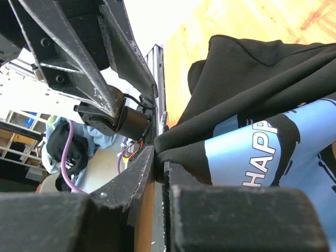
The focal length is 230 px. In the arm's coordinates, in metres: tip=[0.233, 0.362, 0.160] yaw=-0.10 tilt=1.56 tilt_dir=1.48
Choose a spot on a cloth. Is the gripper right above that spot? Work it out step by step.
Cloth: at (162, 158)
Going straight down, the gripper lands at: (276, 203)
Error right in the picture ~ 0.019 m, ignoring height (the point only appears left of the landing spot because of the viewpoint)
Error up in the picture ~ -0.018 m, ignoring height (the point only appears above the landing spot because of the viewpoint)
Picture right, in the arm's axes = (cos(yaw), sin(yaw)) = (cos(-0.10), sin(-0.10)) = (0.995, -0.100)
Picture up, in the arm's axes = (-sin(yaw), cos(yaw)) = (0.100, 0.995)
Move = error right * picture right + error up * picture up = 0.019 * (0.995, -0.100) + (-0.018) * (0.100, 0.995) = (0.017, -0.020) m
New position = tip + move = (0.233, 0.362) + (0.017, -0.020) = (0.250, 0.342) m
Length of the move = sqrt(0.017**2 + (-0.020)**2) = 0.026 m
Lined up (within 0.02 m)? 0.026 >= 0.02, so no
